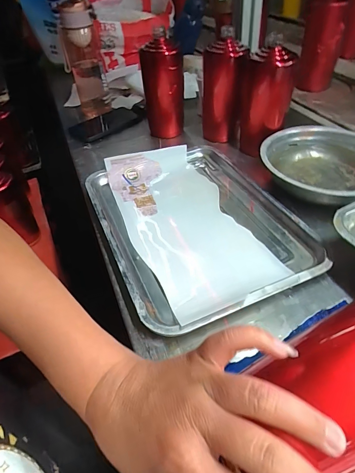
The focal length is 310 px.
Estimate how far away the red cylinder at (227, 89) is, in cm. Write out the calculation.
Endpoints: (229, 37), (211, 142)
Real size ≈ 20.6 cm
Size in pixels = √((229 - 211)² + (142 - 37)²) = 107 px
Depth = focal length · real size / size in pixels = 310 · 20.6 / 107 = 59.7 cm
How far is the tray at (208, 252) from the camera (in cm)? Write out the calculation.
Endpoints: (133, 303), (310, 228)
Real size ≈ 28.9 cm
Size in pixels = √((310 - 133)² + (303 - 228)²) = 192 px
Depth = focal length · real size / size in pixels = 310 · 28.9 / 192 = 46.7 cm
